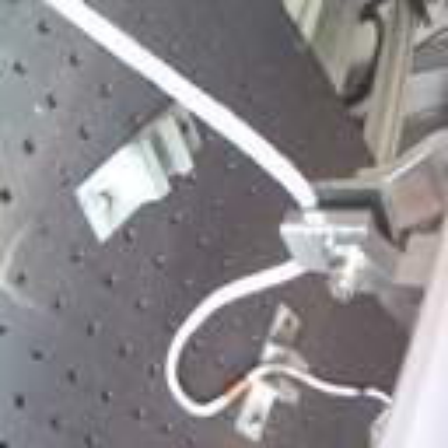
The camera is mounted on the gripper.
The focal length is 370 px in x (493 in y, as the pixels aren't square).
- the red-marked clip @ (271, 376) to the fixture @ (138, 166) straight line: 0.17 meters.
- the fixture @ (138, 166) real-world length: 0.09 meters.
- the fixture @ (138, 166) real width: 0.04 meters.
